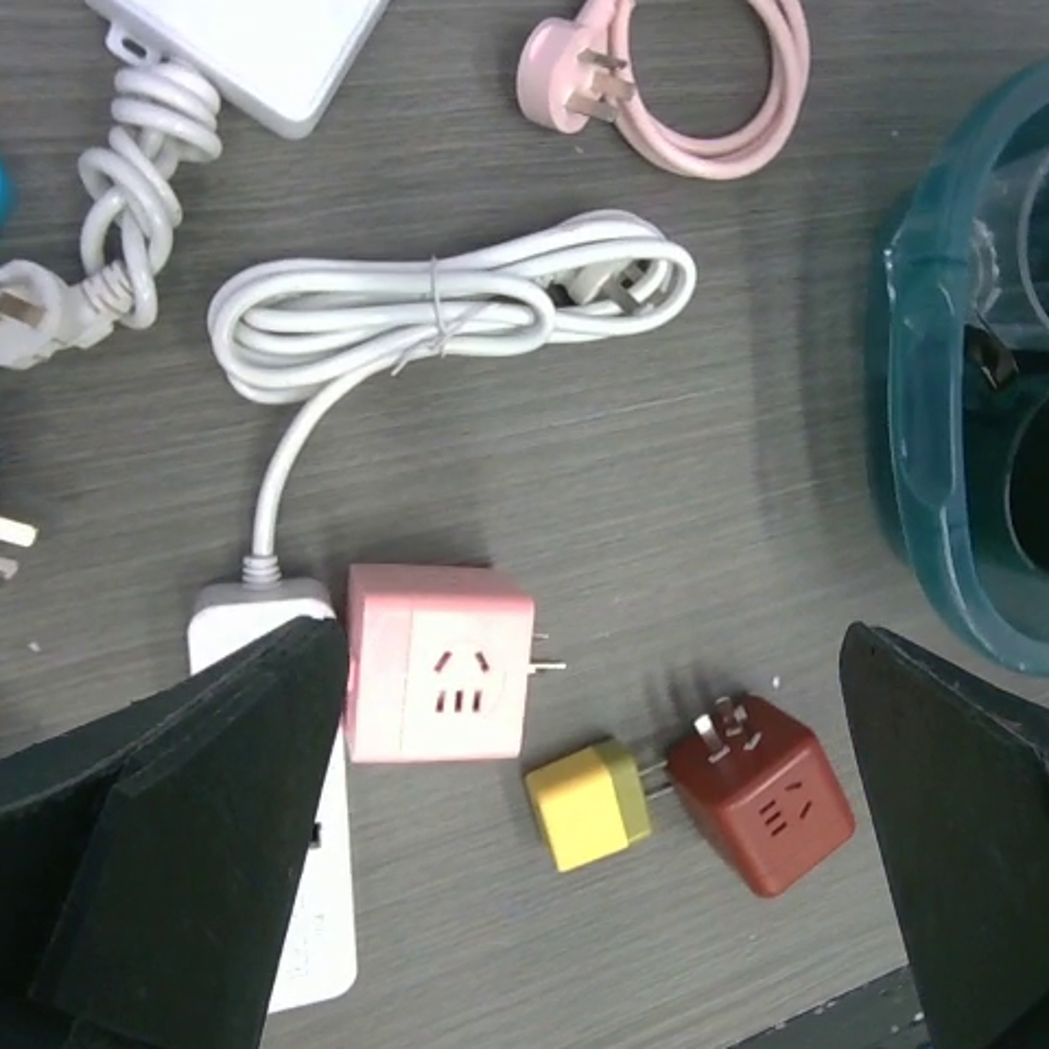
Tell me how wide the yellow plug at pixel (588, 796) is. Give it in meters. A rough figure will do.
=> The width across the yellow plug at pixel (588, 796) works out to 0.05 meters.
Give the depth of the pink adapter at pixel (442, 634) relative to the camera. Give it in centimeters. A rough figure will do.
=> The pink adapter at pixel (442, 634) lies at roughly 29 centimeters from the camera.
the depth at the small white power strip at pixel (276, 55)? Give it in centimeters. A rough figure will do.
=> Along the camera's viewing axis, the small white power strip at pixel (276, 55) is 27 centimeters out.
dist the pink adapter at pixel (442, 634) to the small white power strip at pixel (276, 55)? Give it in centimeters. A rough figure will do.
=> Measured point to point, the pink adapter at pixel (442, 634) and the small white power strip at pixel (276, 55) are 19 centimeters apart.
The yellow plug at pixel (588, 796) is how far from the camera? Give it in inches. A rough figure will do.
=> The distance from the camera to the yellow plug at pixel (588, 796) is 14 inches.
